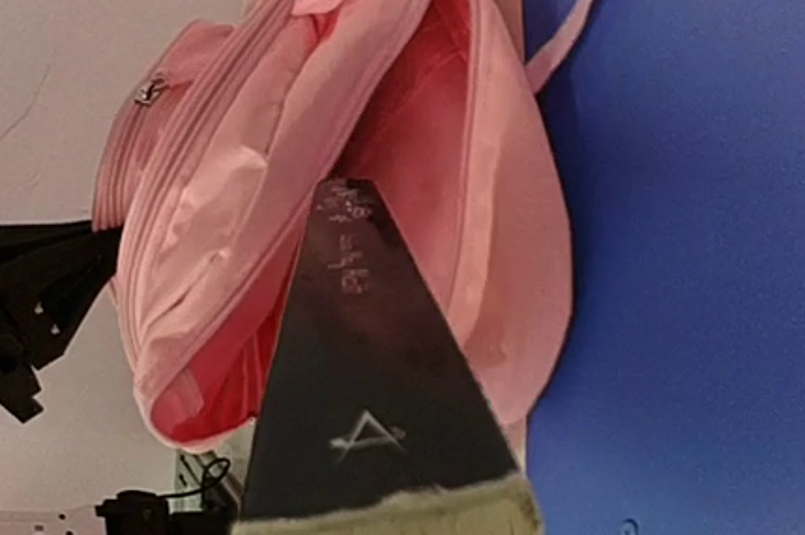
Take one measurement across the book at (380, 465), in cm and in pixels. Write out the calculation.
Actual size ≈ 2.4 cm
Opposite edges: (249, 465), (517, 465)
Size in the image = 517 - 249 = 268 px
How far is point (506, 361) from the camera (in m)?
0.283
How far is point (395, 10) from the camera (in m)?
0.278
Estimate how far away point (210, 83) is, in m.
0.264
